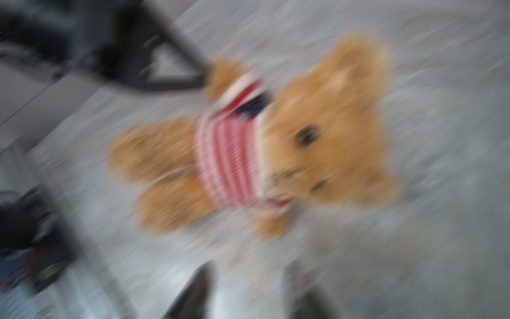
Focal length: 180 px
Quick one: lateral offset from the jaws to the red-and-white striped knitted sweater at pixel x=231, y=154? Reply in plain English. Roughly 0.4 in left.
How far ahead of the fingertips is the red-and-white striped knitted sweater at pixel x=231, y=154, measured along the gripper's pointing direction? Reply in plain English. About 3.7 in along the axis.
